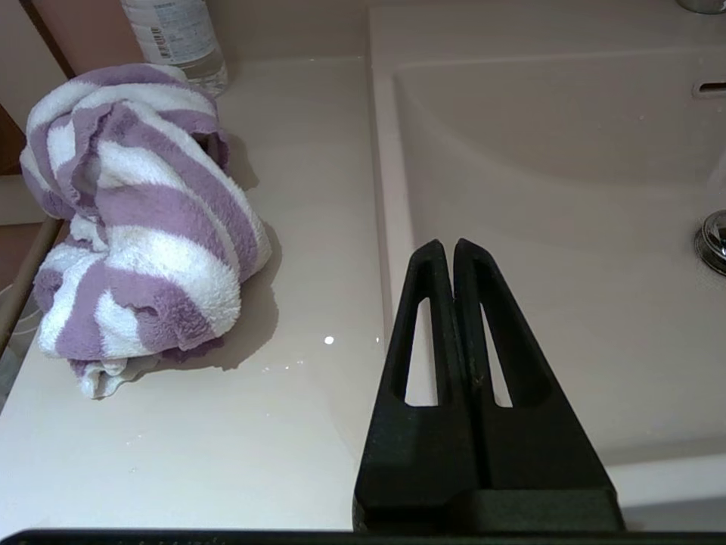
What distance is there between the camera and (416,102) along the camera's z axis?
1.367 feet

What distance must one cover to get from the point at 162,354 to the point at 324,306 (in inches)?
3.85

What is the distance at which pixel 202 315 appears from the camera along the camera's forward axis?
24.6 cm

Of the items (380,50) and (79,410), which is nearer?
(79,410)

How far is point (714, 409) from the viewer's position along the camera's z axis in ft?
0.945

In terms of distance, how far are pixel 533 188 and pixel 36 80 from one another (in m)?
0.533

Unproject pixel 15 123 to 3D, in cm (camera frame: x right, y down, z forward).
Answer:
(-40.6, -17.5, 61.3)

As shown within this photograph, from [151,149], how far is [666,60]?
1.293ft

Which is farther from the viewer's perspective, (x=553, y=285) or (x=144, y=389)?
(x=553, y=285)

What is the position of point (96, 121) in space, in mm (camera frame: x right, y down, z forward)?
(-145, -83, 283)

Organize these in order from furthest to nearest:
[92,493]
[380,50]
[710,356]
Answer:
[380,50], [710,356], [92,493]

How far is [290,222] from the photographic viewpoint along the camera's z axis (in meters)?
0.371

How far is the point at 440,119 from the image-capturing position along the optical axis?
427mm

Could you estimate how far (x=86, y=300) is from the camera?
26.2cm

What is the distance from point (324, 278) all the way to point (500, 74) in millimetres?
232

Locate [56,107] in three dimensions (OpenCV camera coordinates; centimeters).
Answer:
(-18.3, -9.9, 31.1)

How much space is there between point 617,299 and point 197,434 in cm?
29.2

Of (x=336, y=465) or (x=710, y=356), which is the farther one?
(x=710, y=356)

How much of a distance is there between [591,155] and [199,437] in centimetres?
38.2

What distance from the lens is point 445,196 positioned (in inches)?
15.67

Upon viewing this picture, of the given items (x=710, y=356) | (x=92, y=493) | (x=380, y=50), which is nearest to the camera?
(x=92, y=493)

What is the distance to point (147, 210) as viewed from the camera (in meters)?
0.267

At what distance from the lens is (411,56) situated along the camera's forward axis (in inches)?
16.02
